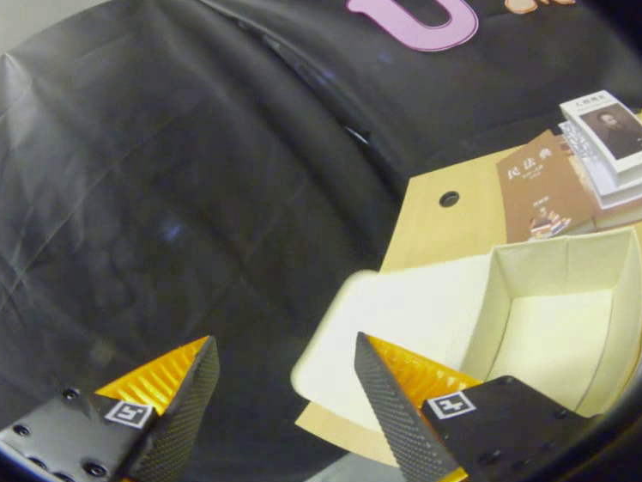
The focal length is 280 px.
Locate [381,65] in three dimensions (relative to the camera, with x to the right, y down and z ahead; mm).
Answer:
(205, -605, 689)

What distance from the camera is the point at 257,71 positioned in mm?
682

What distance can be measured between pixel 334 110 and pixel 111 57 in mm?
735

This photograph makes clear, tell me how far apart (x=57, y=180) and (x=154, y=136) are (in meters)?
0.265

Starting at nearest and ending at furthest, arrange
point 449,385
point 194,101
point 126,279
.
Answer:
point 449,385 → point 126,279 → point 194,101

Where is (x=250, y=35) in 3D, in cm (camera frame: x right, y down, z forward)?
(-20.1, -75.3, 64.8)

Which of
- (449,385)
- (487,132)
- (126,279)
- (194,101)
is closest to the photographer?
(449,385)

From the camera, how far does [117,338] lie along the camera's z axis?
0.455 m

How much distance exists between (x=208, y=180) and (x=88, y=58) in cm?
55.3

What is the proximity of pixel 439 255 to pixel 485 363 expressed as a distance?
348mm

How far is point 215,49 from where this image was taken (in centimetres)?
60.1

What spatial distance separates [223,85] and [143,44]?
0.981 ft

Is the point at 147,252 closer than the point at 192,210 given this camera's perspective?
Yes

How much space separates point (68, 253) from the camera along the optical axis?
0.411 m

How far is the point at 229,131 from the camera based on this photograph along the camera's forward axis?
64.7 centimetres

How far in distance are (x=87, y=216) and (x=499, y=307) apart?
2.508 feet

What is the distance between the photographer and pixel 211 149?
622 mm

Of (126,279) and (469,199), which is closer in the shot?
(126,279)

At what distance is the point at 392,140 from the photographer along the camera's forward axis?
88.9 cm

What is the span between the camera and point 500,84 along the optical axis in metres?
0.560

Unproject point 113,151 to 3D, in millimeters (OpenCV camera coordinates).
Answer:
(-458, -229, 476)

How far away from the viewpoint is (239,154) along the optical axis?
0.666m
